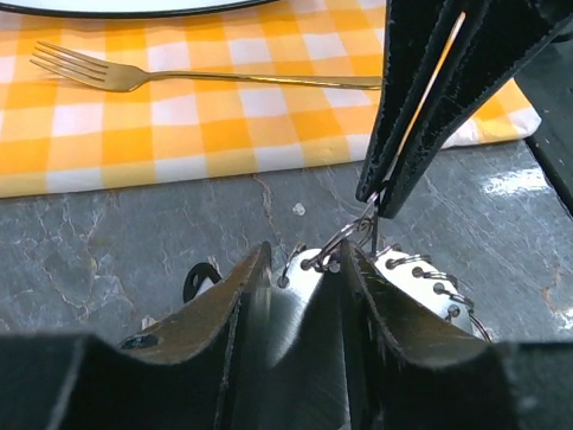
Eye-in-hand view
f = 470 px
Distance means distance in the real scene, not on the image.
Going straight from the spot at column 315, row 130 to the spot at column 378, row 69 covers three inches.
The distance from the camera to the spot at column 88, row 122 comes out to ten inches.
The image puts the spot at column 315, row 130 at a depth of ten inches.
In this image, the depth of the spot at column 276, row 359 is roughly five inches.
